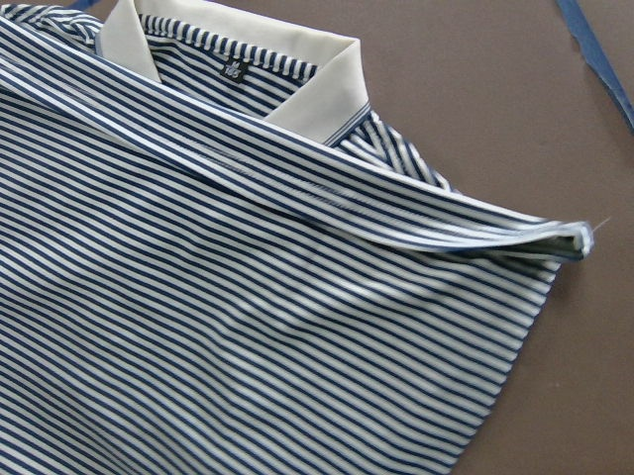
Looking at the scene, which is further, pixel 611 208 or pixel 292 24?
pixel 292 24

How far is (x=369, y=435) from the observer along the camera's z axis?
0.25 m

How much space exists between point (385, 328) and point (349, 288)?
1.17 inches

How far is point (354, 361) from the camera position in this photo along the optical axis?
0.841 ft

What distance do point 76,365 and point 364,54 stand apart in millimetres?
263

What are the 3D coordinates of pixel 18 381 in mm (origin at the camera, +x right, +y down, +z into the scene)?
(-197, 96, 299)

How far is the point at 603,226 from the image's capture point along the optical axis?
23.8 centimetres

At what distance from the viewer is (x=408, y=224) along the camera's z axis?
254mm

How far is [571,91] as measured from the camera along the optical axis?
0.811ft

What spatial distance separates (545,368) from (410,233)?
0.10 meters

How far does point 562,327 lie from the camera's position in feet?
0.78

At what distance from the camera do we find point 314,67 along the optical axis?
26.9cm

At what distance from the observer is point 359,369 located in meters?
0.26

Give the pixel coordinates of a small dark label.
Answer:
(235,72)

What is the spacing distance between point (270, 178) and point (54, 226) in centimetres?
14.9

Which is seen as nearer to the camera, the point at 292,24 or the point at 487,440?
the point at 487,440

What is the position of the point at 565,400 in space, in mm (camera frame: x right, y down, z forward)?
(128, 85, 236)
